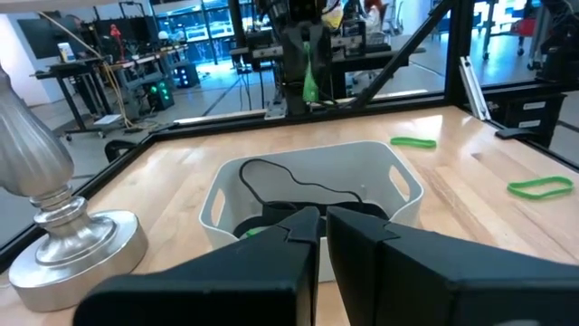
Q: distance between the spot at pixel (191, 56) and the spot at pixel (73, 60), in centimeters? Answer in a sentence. The direct distance between the spot at pixel (191, 56) and the spot at pixel (73, 60) works out to 135.0 cm.
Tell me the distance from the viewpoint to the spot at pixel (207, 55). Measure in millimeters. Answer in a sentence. Measured from the camera, the spot at pixel (207, 55) is 4054 mm away.
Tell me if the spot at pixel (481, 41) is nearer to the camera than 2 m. No
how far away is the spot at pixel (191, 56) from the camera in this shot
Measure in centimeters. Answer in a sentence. The depth of the spot at pixel (191, 56) is 402.5 cm.
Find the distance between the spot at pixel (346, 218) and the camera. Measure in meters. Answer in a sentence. From the viewpoint of this photo, the spot at pixel (346, 218) is 0.088 m away.
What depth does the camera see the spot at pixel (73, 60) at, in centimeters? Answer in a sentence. In camera coordinates, the spot at pixel (73, 60) has a depth of 328.6 cm.
